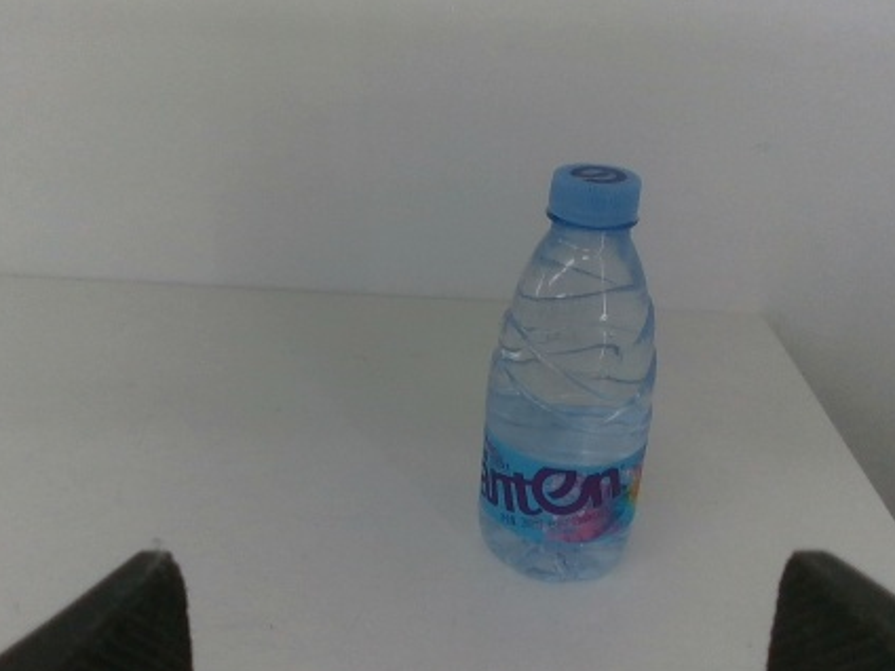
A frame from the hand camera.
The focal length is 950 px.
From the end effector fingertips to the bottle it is 24.0 cm.
